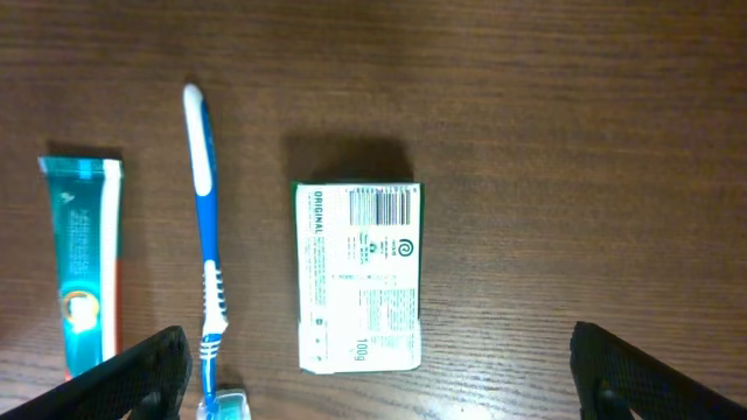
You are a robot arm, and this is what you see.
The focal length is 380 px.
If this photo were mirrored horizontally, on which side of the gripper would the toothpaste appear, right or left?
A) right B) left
A
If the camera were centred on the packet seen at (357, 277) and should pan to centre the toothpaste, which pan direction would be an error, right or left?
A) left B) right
B
